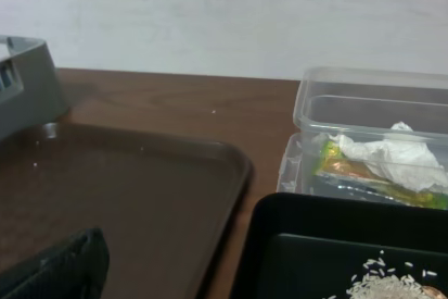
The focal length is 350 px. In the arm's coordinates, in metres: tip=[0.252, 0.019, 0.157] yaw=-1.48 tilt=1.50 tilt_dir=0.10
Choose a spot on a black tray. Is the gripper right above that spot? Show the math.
Black tray: pixel (316, 236)
Where the gripper would land: below the picture
Error right in the picture ≈ 0.035 m
Error up in the picture ≈ 0.161 m
Picture right, in the arm's axes = (cos(yaw), sin(yaw)) = (cos(-1.48), sin(-1.48)) = (0.091, -0.996)
Picture up, in the arm's axes = (-sin(yaw), cos(yaw)) = (0.996, 0.091)
Move = error right · picture right + error up · picture up = 0.035 · (0.091, -0.996) + 0.161 · (0.996, 0.091) = (0.164, -0.020) m
New position = tip + move = (0.252, 0.019) + (0.164, -0.020) = (0.416, -0.001) m
Distance to move = √(0.164² + (-0.020)²) = 0.165 m
Lined up (within 0.02 m)? 0.165 ≥ 0.02, so no
